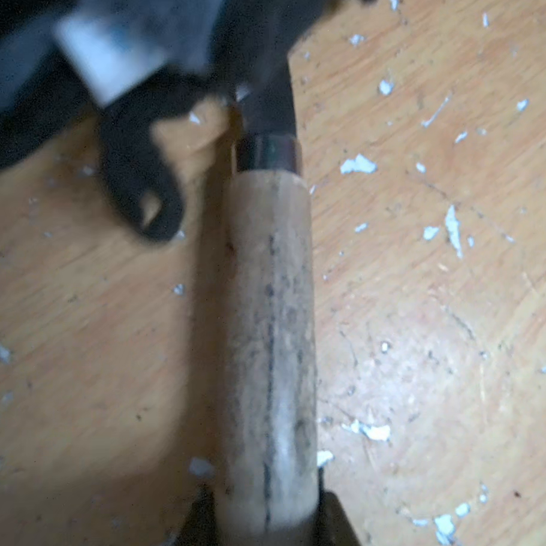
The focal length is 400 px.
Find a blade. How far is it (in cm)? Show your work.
Pixel: (266, 107)
Opposite edges: (239, 103), (293, 97)
Apparent size = √((293 - 239)² + (103 - 97)²) = 54 px
Actual size ≈ 1.3 cm
Distance from the camera = focal length · actual size / apparent size = 400 · 1.3 / 54 = 9.6 cm
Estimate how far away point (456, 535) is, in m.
0.11
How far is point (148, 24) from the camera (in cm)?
7.8
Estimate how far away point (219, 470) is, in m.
0.08
